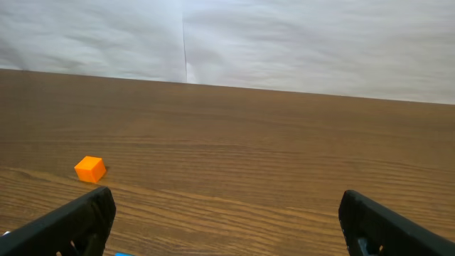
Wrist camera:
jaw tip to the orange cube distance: 30 cm.
